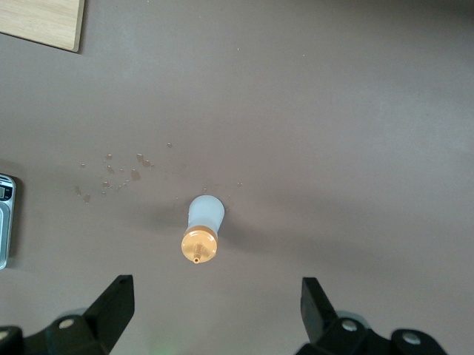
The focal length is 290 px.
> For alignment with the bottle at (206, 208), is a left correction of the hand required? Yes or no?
Yes.
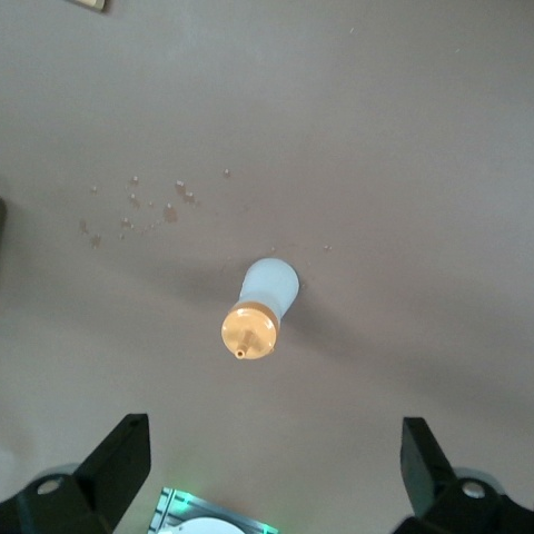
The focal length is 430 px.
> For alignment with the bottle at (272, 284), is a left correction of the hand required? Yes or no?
Yes.
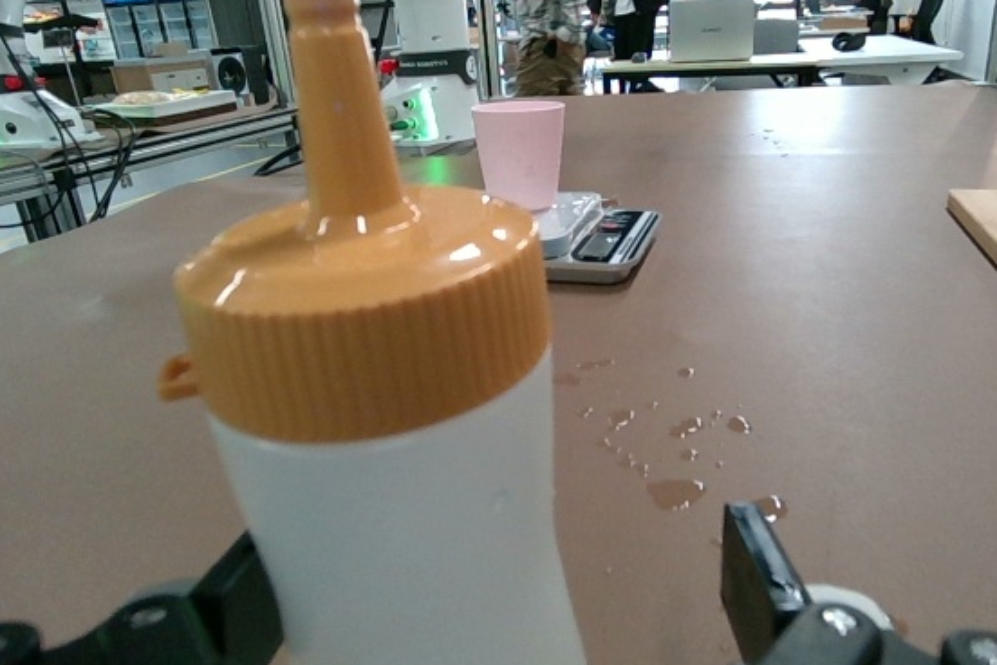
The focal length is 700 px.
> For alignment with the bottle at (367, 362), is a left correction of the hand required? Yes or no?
Yes.
